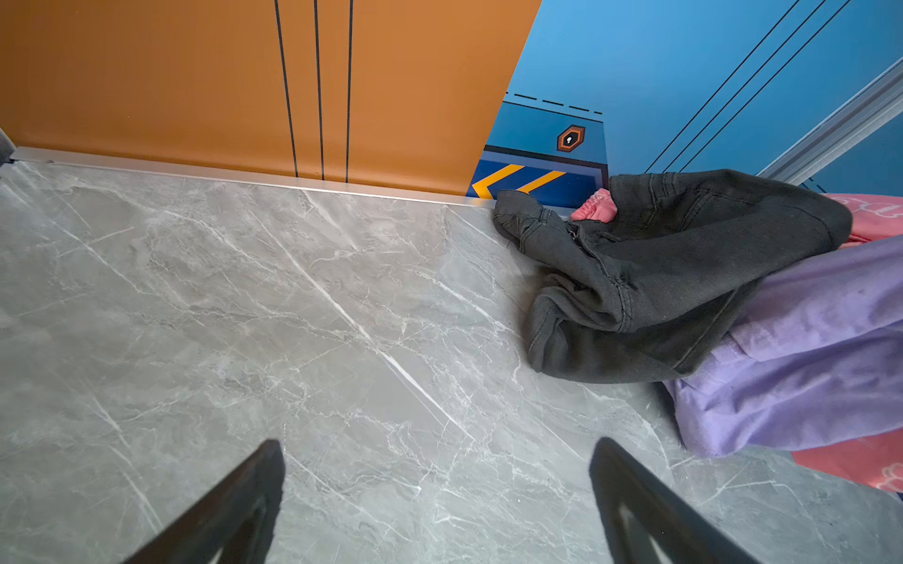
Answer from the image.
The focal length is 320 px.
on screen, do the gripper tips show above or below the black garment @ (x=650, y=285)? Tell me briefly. The gripper tips appear below the black garment @ (x=650, y=285) in the picture.
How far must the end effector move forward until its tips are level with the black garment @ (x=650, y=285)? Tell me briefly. Around 24.7 cm forward.
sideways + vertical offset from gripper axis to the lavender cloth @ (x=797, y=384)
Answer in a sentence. Shift 35.8 cm to the right and 14.3 cm down.
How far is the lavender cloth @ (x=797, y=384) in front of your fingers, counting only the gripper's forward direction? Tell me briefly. 17.1 cm ahead.
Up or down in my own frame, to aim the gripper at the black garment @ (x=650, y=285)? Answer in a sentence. In the gripper's frame, the vertical direction toward the black garment @ (x=650, y=285) is down.
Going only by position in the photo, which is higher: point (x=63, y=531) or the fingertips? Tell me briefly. The fingertips are higher in the photo.
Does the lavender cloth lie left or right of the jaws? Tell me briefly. Right, I think.
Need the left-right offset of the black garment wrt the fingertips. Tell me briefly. Probably 23.7 cm to the right.
